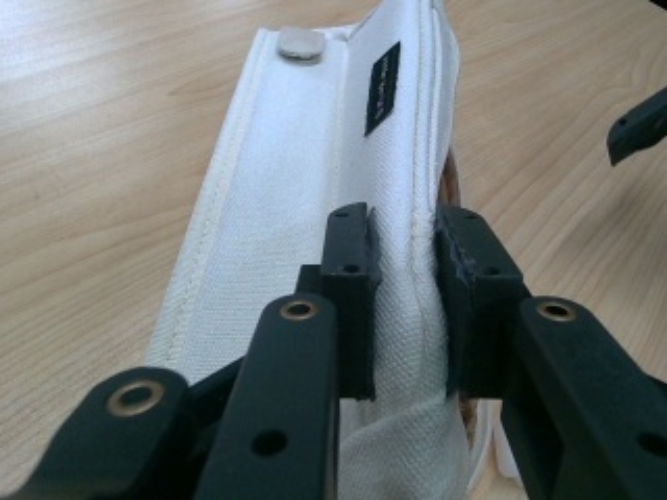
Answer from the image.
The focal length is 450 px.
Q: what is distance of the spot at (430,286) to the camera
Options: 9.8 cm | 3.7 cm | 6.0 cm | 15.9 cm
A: 9.8 cm
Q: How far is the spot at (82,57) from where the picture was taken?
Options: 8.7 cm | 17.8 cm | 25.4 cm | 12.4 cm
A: 25.4 cm
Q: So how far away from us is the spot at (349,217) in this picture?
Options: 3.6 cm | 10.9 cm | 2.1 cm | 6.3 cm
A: 10.9 cm
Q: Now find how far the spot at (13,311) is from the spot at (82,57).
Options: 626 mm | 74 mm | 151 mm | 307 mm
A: 151 mm
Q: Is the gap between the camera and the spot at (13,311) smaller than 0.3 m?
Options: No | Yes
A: Yes
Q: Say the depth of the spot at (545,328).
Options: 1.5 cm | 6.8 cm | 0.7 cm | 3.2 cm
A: 6.8 cm
